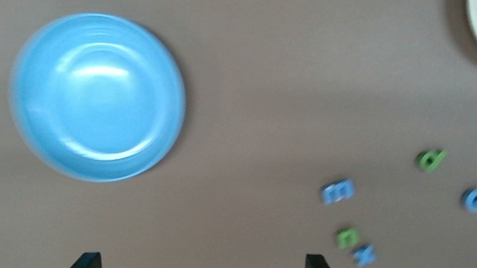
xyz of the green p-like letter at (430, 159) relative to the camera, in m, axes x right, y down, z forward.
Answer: 0.275, 0.022, 0.458
